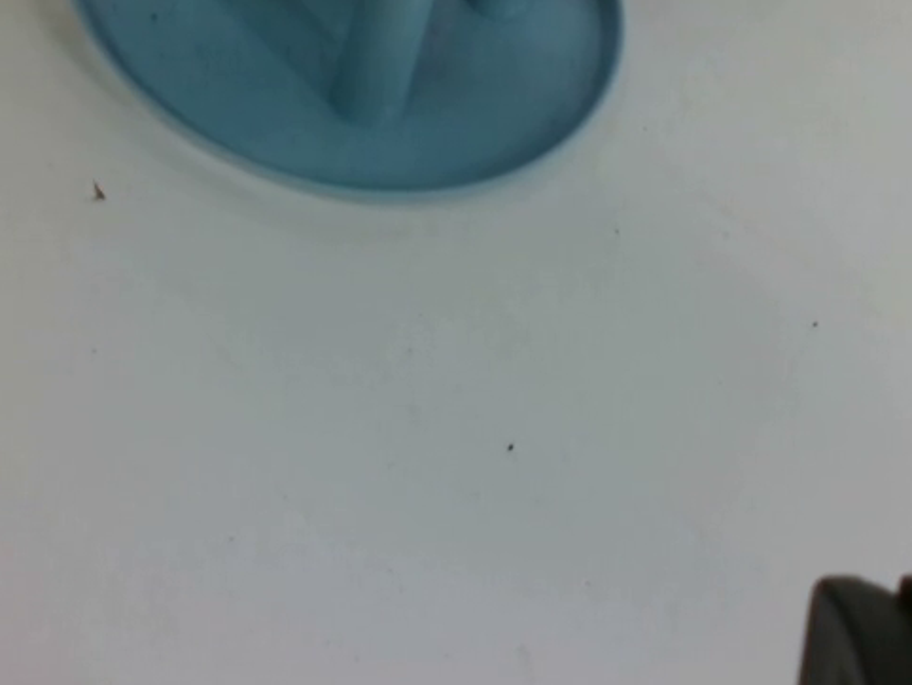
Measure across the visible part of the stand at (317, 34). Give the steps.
Physical span ≈ 17.9 cm
Opposite edges: (89, 34), (621, 34)
Span in pixels = 621 - 89 = 532 px
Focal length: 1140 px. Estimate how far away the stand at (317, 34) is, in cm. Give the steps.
Depth = focal length · physical span / span in pixels = 1140 · 17.9 / 532 = 38.4 cm
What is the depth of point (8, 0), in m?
0.354
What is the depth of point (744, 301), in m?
0.376
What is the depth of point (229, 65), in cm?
36.1
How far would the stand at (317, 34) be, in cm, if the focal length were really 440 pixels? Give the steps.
Depth = focal length · physical span / span in pixels = 440 · 17.9 / 532 = 14.8 cm
